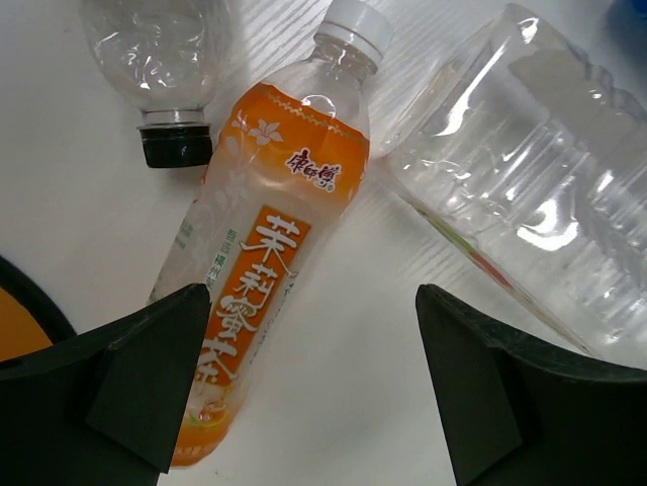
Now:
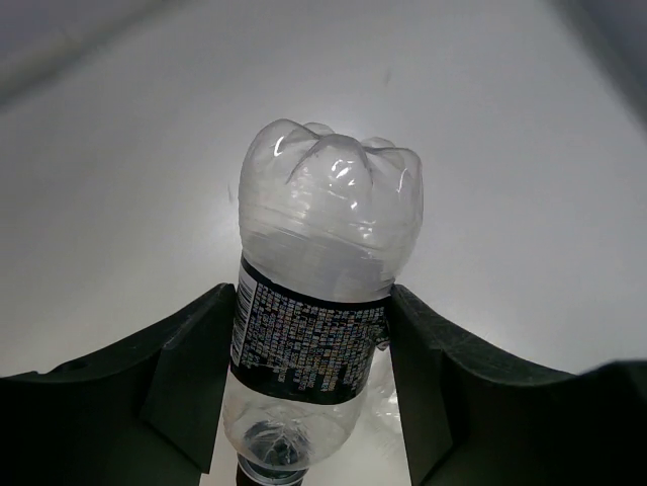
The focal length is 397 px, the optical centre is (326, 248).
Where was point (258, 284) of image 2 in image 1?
moved
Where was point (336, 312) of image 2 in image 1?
moved
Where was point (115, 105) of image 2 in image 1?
out of view
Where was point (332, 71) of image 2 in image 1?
out of view
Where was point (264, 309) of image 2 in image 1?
moved
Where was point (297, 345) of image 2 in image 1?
moved
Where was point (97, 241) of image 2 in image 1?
out of view
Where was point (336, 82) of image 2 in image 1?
out of view
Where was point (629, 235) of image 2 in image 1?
out of view
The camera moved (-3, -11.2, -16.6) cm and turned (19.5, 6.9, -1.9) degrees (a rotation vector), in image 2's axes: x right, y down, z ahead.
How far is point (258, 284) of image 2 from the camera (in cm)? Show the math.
In image 1: it moved, so can't triangulate
Depth ≈ 12.3 cm
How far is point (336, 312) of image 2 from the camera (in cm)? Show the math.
In image 1: it moved, so can't triangulate
Depth ≈ 12.3 cm
